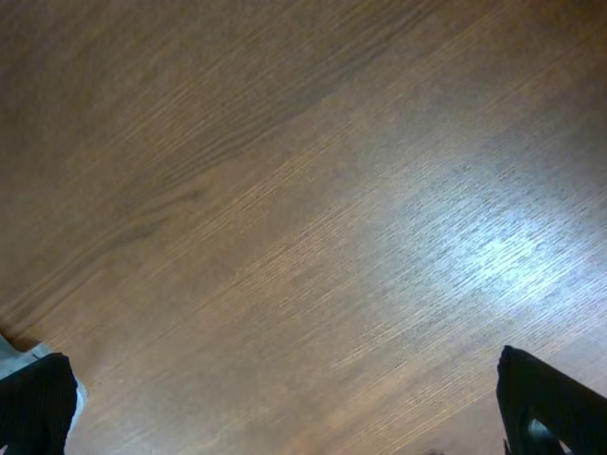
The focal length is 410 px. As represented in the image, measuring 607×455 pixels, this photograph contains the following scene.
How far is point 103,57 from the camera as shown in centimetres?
28.9

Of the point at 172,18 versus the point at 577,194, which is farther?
the point at 577,194

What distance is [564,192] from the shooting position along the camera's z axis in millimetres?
336

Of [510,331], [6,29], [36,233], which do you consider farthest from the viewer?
[510,331]

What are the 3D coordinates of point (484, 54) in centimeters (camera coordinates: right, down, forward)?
(13.1, -12.5, 30.7)

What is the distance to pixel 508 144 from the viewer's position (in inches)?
12.76

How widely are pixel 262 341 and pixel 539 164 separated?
0.262 meters

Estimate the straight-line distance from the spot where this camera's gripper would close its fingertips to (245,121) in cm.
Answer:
24.3

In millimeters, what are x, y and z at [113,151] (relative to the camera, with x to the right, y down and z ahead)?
(-147, -59, 304)

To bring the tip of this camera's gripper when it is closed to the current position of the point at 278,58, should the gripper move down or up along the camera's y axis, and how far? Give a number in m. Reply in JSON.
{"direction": "up", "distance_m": 0.158}

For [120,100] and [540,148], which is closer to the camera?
[120,100]

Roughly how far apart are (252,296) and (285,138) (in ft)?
0.430

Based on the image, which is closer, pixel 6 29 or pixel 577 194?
pixel 6 29

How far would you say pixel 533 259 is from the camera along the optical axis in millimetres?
348

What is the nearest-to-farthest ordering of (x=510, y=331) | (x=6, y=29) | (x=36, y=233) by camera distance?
(x=6, y=29)
(x=36, y=233)
(x=510, y=331)

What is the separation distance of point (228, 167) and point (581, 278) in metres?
0.301

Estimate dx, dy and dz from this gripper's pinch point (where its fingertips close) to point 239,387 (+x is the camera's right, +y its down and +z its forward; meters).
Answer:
(-0.049, 0.107, 0.264)

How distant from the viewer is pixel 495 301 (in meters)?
0.354

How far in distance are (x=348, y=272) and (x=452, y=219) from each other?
9.2 cm

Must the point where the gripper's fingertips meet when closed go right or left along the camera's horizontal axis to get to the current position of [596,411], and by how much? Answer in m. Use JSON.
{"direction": "right", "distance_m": 0.056}

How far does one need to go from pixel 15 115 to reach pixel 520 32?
379mm

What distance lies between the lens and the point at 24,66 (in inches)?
11.26

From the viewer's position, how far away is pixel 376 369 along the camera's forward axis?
363 millimetres

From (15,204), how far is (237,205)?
0.585 feet

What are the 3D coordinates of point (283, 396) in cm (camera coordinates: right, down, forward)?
(-1.8, 15.0, 36.4)

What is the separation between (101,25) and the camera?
28.4cm

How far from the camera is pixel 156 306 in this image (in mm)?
336
